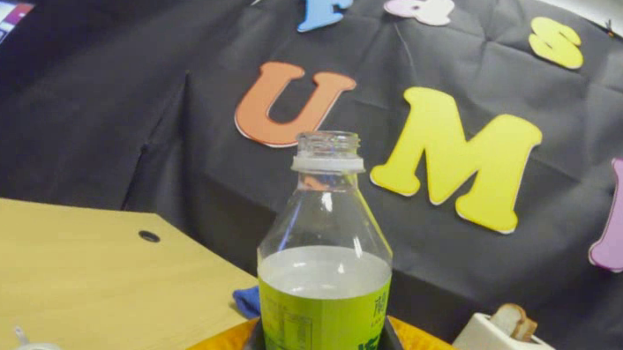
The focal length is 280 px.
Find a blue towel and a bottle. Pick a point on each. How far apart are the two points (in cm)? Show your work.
Blue towel: at (245, 296), depth ≈ 45.2 cm
Bottle: at (324, 256), depth ≈ 11.1 cm
Offset in the image plane ≈ 22.4 cm
Depth offset = 45.2 - 11.1 = 34.1 cm
Total distance = sqrt(offset in the image plane^2 + depth offset^2) = sqrt(22.4^2 + 34.1^2) = 40.8 cm
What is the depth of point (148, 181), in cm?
84.4
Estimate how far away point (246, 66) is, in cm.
86.2
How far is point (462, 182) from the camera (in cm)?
57.2
